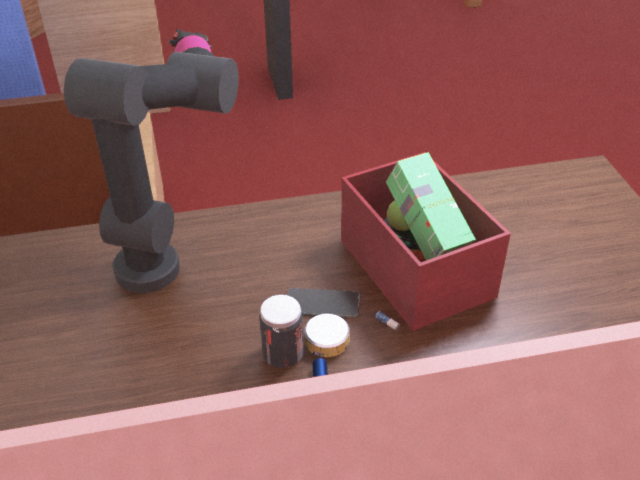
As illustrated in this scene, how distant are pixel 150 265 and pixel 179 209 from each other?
4.791ft

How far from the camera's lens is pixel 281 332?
1343mm

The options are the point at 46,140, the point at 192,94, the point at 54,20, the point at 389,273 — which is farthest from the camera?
the point at 54,20

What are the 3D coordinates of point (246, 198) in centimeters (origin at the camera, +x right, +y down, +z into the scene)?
(-29.1, -16.5, 303.9)

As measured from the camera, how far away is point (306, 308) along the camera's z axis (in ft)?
4.970

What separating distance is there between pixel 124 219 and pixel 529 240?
85.9cm

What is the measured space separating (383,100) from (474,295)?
7.319 ft

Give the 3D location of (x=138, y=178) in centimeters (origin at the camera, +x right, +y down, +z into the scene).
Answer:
(-33.6, -11.4, 141.9)

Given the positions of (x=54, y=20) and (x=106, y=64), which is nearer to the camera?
(x=106, y=64)

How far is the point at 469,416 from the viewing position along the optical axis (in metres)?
0.827

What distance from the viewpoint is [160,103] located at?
1.370 metres

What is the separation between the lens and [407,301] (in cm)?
146.0

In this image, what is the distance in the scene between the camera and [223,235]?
1.698 metres

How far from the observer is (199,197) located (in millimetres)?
3047

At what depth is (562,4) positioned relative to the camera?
4.382 metres

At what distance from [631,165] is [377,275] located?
6.713 ft

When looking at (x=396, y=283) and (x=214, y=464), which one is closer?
(x=214, y=464)

